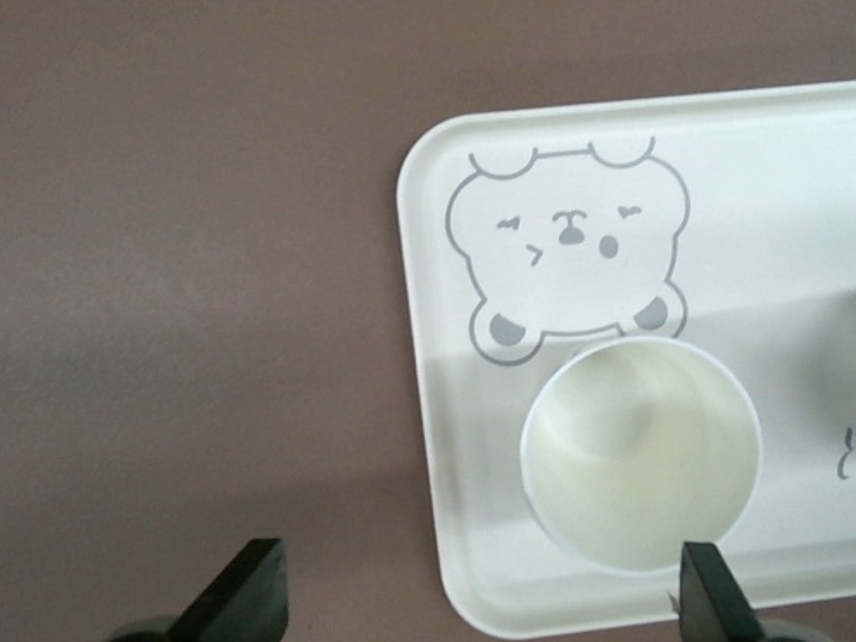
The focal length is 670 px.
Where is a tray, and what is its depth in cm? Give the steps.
Location: (758, 226)
Edge pixels: (730, 93), (776, 604)
Span in the image = sqrt((776 - 730)^2 + (604 - 93)^2) = 513 px
Physical span ≈ 22.0 cm
Depth = focal length * physical span / span in the image = 670 * 22.0 / 513 = 28.7 cm
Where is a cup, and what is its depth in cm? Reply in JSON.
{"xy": [641, 446], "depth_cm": 28.8}
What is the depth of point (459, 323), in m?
0.281
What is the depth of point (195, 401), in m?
0.284
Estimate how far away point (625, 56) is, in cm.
28.1
